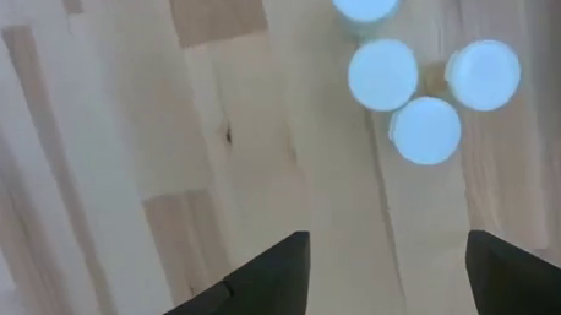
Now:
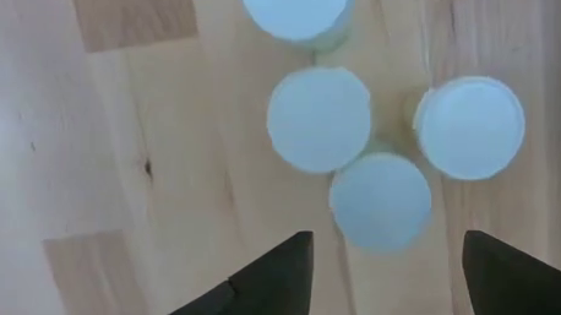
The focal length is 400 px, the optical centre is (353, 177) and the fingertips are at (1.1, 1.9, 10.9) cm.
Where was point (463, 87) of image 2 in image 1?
[479, 47]
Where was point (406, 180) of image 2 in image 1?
[443, 115]
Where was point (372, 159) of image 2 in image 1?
[421, 99]
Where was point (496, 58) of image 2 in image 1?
[493, 34]
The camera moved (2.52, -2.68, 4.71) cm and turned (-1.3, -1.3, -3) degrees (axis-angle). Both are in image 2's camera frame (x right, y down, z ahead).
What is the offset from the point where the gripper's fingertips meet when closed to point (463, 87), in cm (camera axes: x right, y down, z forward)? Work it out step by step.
Match in image 1: (479, 47)
Lens distortion: small
Without the rotation = (479, 47) rotated by (1.3, 1.3, 3) degrees = (497, 43)
Disparity in y = 43 − 87 = -44 px
Pixels from centre = 43 − 177 = -134 px
Depth = (focal length × move down − pixels from centre × move ahead) / disparity = (400 × (-2.68) − (-134) × 4.71) / (-44) = (-1072 − (-631.14)) / (-44) = -440.86 / (-44) = 10.0 cm
Right of the camera = (x − centre x) × depth / focal length = (463 − 353) × 10.0 / 400 = 2.8 cm
Down from the camera = (y − centre y) × depth / focal length = (87 − 177) × 10.0 / 400 = -2.2 cm
Offset = (right, down, depth) − fingertips = (2.8, -2.2, 10.0) − (1.1, 1.9, 10.9) = (1.7, -4.1, -0.9) cm
Between the fingers? no
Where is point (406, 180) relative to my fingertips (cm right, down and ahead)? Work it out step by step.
Match in image 1: (443, 115)
Lens distortion: small
Without the rotation = (443, 115) rotated by (1.3, 1.3, 3) degrees = (456, 110)
Disparity in y = 110 − 180 = -70 px
Pixels from centre = 110 − 177 = -67 px
Depth = (focal length × move down − pixels from centre × move ahead) / disparity = (400 × (-2.68) − (-67) × 4.71) / (-70) = (-1072 − (-315.57)) / (-70) = -756.43 / (-70) = 10.8 cm
Right of the camera = (x − centre x) × depth / focal length = (406 − 353) × 10.8 / 400 = 1.4 cm
Down from the camera = (y − centre y) × depth / focal length = (180 − 177) × 10.8 / 400 = 0.1 cm
Offset = (right, down, depth) − fingertips = (1.4, 0.1, 10.8) − (1.1, 1.9, 10.9) = (0.3, -1.8, -0.1) cm
Between the fingers? maybe
